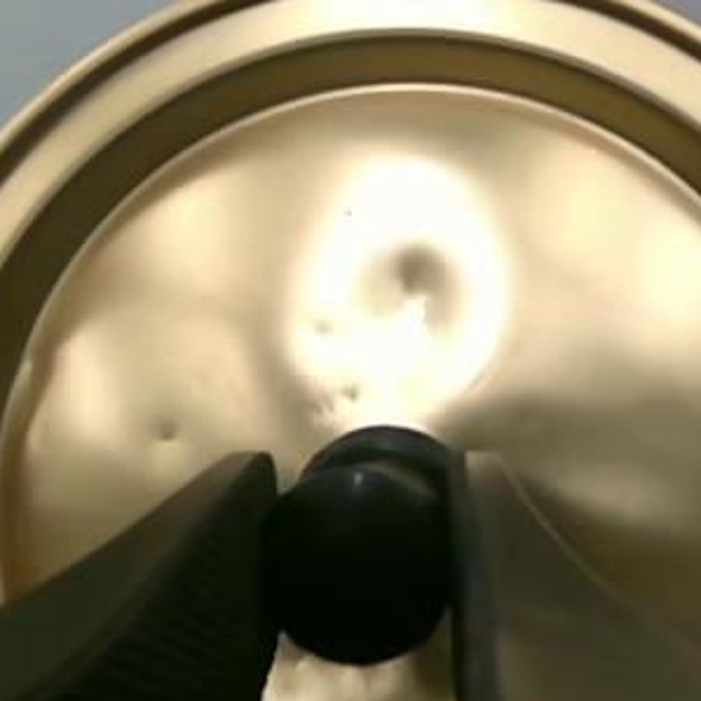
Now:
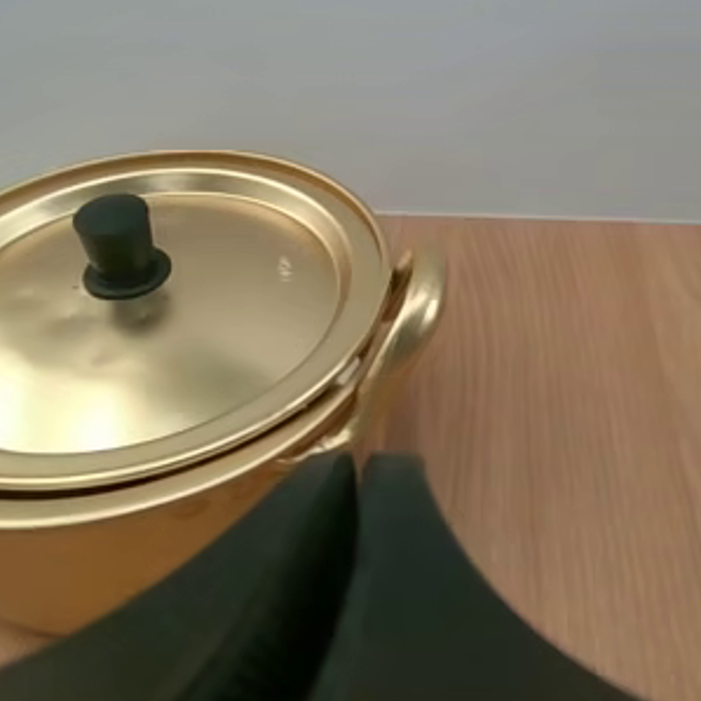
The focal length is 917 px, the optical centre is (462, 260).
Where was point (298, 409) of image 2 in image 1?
out of view
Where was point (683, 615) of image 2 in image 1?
out of view
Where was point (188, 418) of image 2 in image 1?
out of view
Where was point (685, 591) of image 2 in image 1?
out of view
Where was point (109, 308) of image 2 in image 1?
out of view
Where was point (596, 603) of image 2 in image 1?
out of view
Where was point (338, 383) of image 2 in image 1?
out of view
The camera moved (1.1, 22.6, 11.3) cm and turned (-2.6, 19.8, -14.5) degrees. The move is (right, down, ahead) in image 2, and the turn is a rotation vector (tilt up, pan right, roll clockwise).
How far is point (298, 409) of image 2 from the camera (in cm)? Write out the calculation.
Match in image 1: out of view, so can't triangulate
Depth ~ 24.2 cm
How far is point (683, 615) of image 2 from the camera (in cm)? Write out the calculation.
Match in image 1: out of view, so can't triangulate
Depth ~ 27.3 cm
